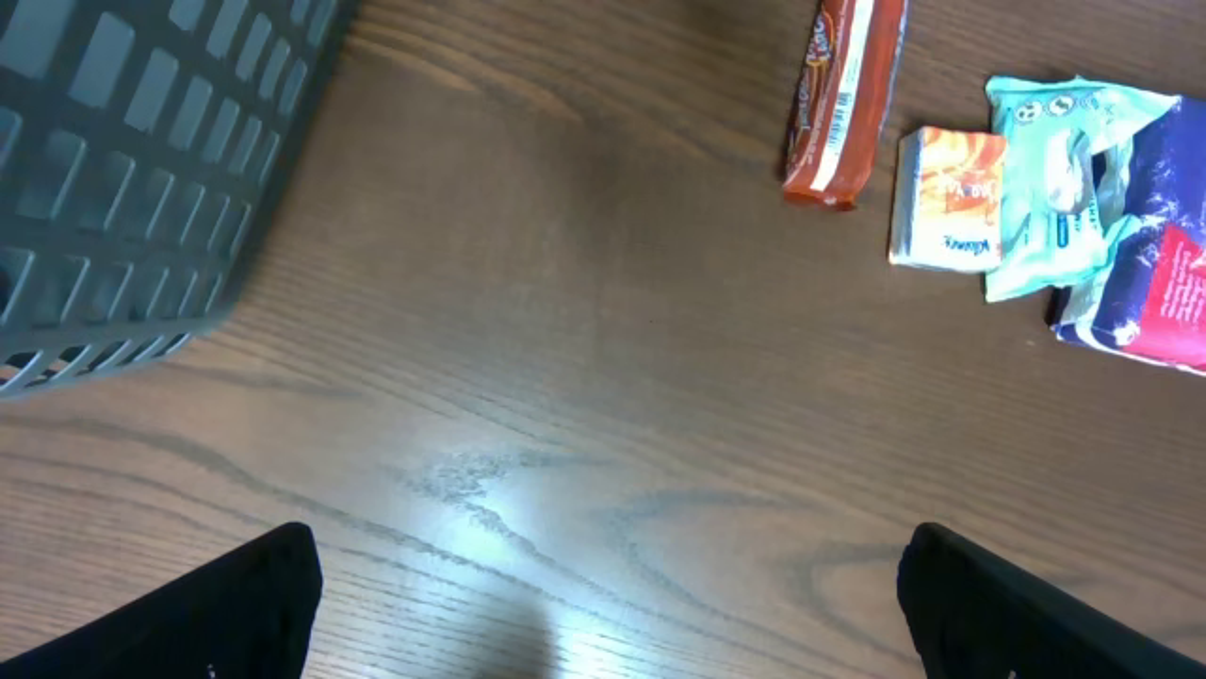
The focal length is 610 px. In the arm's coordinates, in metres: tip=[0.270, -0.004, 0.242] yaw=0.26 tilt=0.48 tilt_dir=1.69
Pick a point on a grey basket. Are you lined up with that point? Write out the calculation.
Grey basket: pixel (161, 91)
Spot straight below the gripper: (573, 408)
Gap right in the picture ≈ -0.142 m
Gap up in the picture ≈ 0.117 m
Picture right, in the arm's axes = (cos(yaw), sin(yaw)) = (cos(0.26), sin(0.26)) = (0.966, 0.257)
Picture up, in the arm's axes = (-sin(yaw), cos(yaw)) = (-0.257, 0.966)
Move = gap right × picture right + gap up × picture up = -0.142 × (0.966, 0.257) + 0.117 × (-0.257, 0.966) = (-0.167, 0.077) m
Target = tip + move = (0.270, -0.004) + (-0.167, 0.077) = (0.103, 0.073) m
Distance to move = √((-0.167)² + 0.077²) = 0.184 m
Lined up (within 0.02 m)? 0.184 ≥ 0.02, so no
